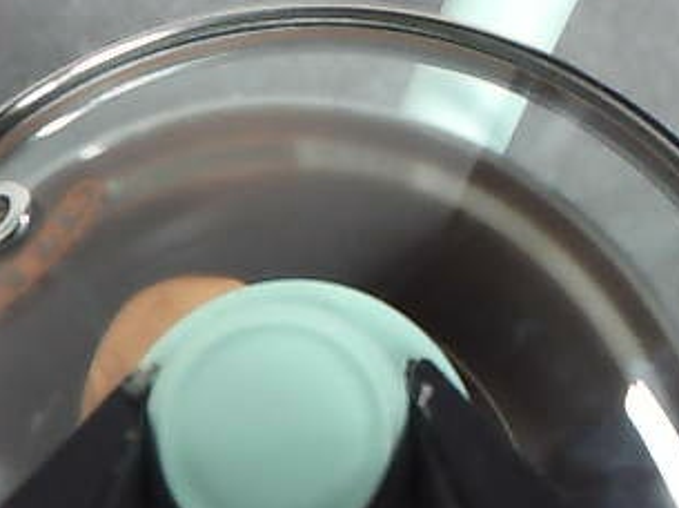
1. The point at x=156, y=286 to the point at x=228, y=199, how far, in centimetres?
Around 1.9 cm, point to point.
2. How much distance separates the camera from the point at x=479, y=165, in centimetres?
17.2 cm or so.
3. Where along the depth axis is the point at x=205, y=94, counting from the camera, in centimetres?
It's roughly 17.2 cm from the lens.
